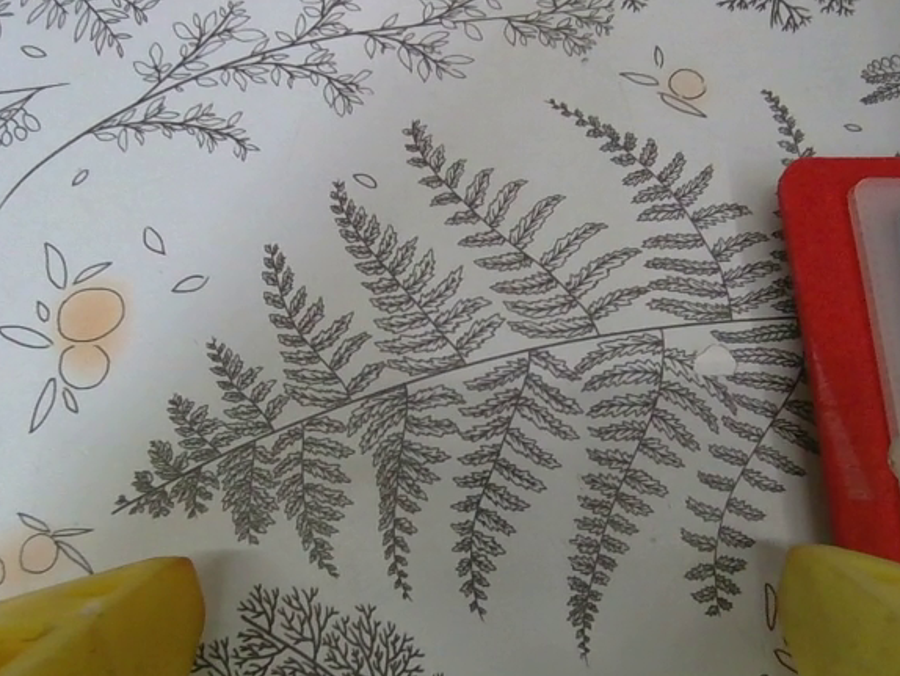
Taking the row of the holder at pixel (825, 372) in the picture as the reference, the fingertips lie below it.
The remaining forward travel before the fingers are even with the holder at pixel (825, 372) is 2.3 centimetres.
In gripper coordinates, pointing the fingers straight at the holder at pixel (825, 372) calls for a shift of 5.7 centimetres right and 2.5 centimetres up.
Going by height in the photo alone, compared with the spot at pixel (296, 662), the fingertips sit higher.
